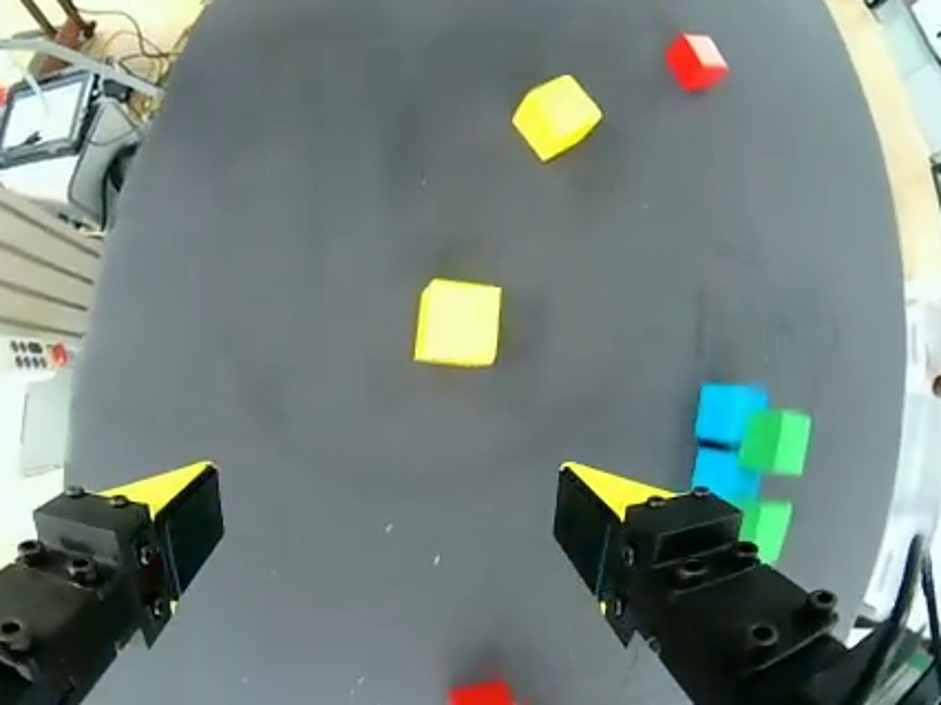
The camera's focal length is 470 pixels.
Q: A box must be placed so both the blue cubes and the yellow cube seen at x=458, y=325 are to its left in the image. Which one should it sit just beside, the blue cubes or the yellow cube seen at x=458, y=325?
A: the blue cubes
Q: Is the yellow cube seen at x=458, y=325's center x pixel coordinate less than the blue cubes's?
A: yes
